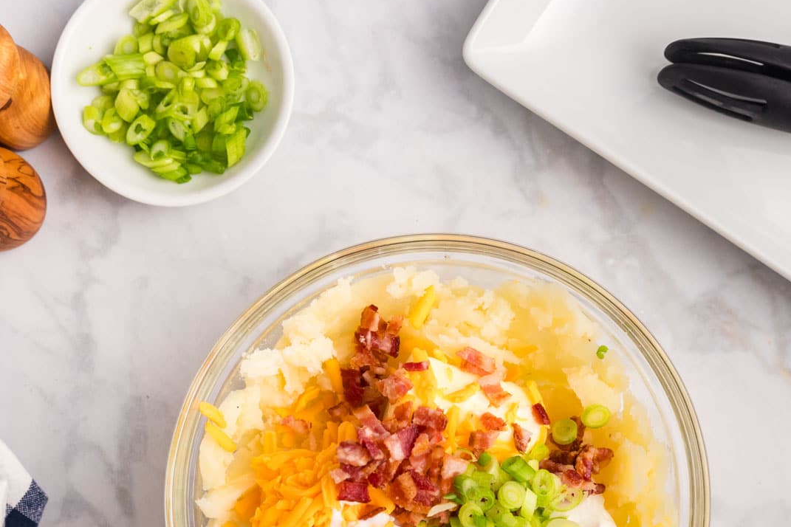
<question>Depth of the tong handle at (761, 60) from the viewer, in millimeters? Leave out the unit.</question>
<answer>574</answer>
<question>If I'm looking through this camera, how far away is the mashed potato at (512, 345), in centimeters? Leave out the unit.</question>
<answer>57.8</answer>
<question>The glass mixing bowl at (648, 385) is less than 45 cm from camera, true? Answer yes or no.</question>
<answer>no</answer>
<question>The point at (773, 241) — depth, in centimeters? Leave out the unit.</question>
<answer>59.1</answer>
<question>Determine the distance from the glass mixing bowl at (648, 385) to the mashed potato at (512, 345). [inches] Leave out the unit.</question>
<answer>2.5</answer>
